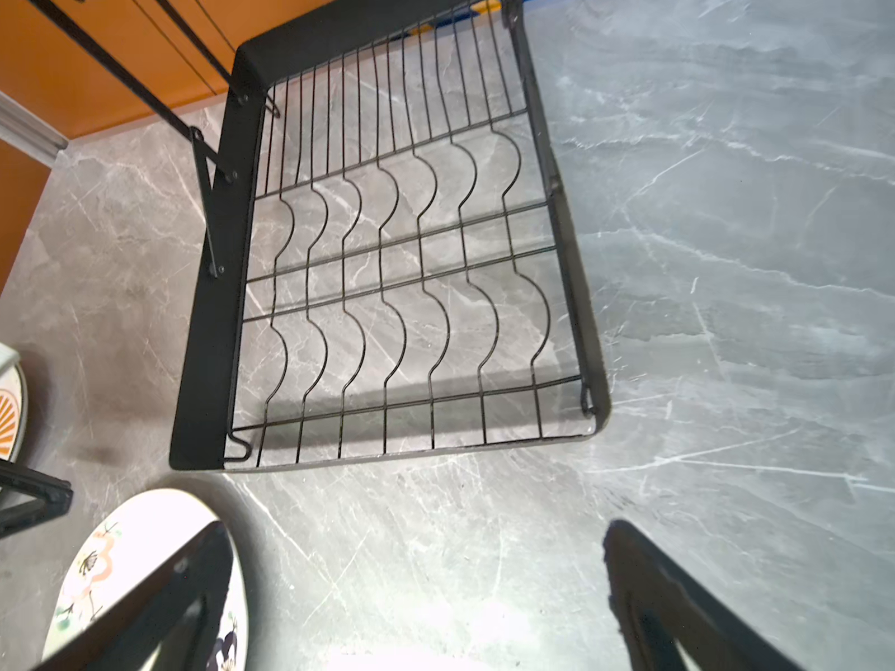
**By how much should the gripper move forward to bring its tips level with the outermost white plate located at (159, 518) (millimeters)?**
163 mm

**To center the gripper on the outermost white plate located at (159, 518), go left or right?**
left

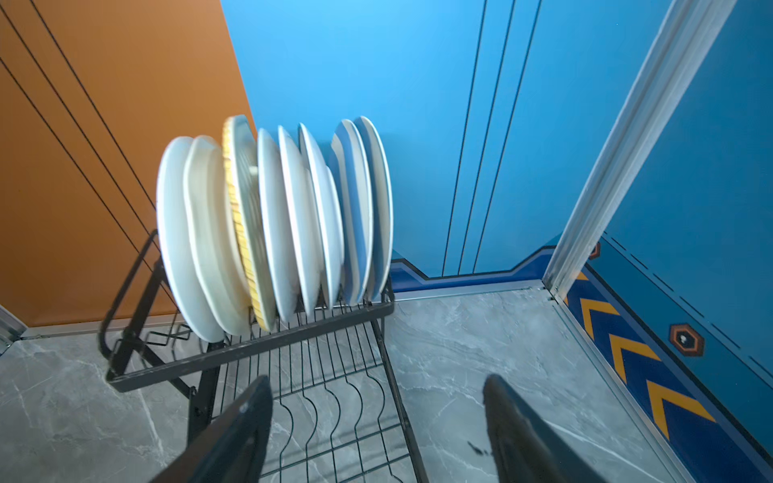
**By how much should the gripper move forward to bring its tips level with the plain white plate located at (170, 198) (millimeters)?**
136 mm

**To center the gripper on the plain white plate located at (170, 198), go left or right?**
left

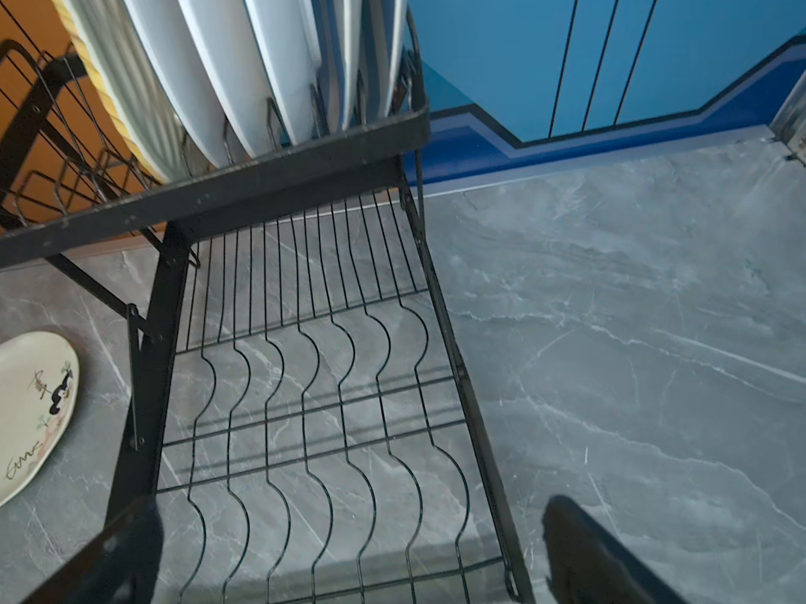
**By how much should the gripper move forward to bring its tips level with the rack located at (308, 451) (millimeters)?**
202 mm

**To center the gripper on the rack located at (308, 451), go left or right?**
left

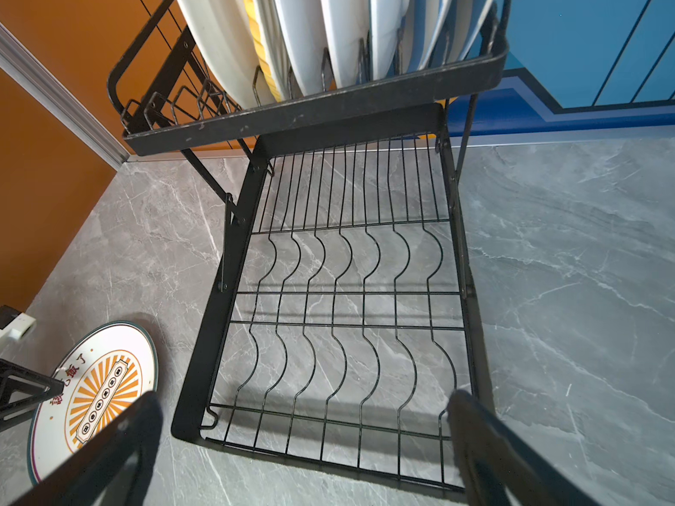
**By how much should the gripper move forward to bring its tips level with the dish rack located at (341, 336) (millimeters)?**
204 mm

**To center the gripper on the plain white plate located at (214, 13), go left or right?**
left

